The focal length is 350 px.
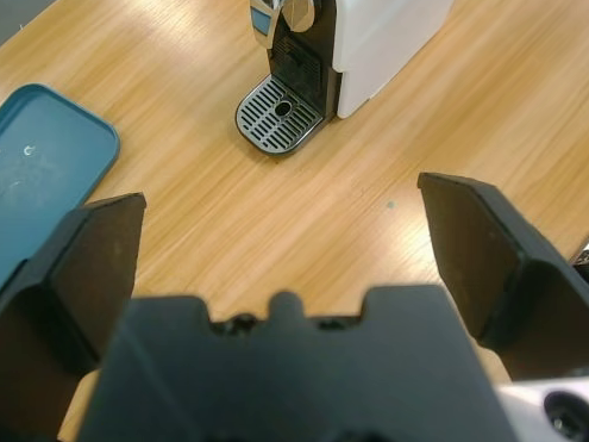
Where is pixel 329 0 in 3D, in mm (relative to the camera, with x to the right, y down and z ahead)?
(24, -151, 242)

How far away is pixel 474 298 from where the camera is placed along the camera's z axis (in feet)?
0.294

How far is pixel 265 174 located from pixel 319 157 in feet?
0.211

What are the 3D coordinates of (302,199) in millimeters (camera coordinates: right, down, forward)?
(9, -24, 394)

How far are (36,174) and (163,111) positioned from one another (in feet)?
0.553

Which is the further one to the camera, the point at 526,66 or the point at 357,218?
the point at 526,66

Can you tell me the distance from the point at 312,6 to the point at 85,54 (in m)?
0.356

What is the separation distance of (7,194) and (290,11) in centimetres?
38.8

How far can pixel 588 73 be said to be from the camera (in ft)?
1.361

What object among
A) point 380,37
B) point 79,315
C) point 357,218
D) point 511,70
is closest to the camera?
point 79,315

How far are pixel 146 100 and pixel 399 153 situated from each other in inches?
12.22

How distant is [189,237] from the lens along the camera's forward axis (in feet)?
1.276

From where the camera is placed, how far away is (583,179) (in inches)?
15.20

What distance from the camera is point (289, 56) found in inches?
13.30

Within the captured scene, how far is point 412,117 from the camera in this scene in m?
0.411

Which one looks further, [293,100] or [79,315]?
[293,100]

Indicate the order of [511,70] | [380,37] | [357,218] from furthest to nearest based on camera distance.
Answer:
[511,70] → [357,218] → [380,37]

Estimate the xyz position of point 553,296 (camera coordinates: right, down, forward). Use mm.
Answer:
(51, 15, 71)

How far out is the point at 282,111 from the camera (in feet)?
1.291

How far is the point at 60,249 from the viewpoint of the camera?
7.7cm

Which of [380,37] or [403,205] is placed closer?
[380,37]

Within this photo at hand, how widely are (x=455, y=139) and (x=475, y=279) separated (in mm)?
357

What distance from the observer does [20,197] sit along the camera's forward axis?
1.327ft
